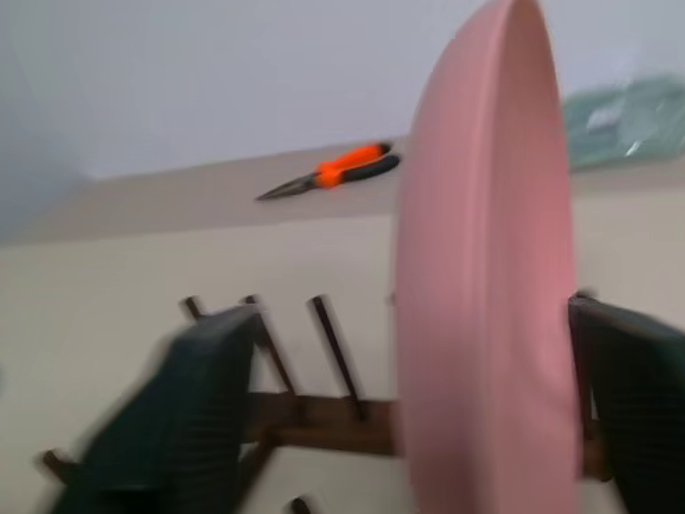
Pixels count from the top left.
Looking at this photo, is point (376,126) or point (205,329) farther from where the picture was taken? Answer in a sentence.
=> It's point (376,126).
Looking at this photo, is point (447,484) or point (636,145) farther from where the picture was taken? Answer in a sentence.
=> It's point (636,145).
Looking at this photo, is point (621,330) or point (526,465) farther from where the picture was taken? Answer in a sentence.
=> It's point (526,465).
What's the depth to point (418,446)? Tell me briefly.
=> 7.8 cm.
What is the distance between point (447,484) and point (621,330), measured point to point? Answer in a sentence.
=> I get 3.6 cm.
